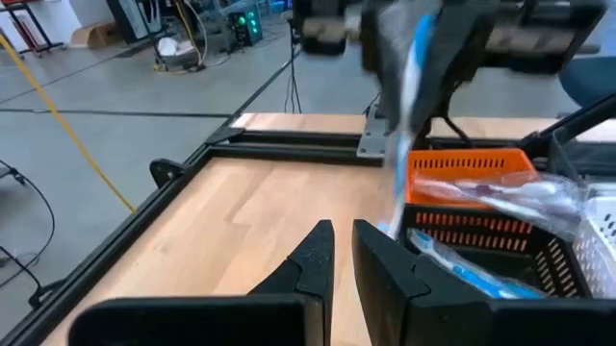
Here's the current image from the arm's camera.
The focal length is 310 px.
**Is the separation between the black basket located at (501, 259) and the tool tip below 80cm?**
yes

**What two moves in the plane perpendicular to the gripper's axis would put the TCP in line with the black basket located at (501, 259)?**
right by 19.5cm, then down by 14.3cm

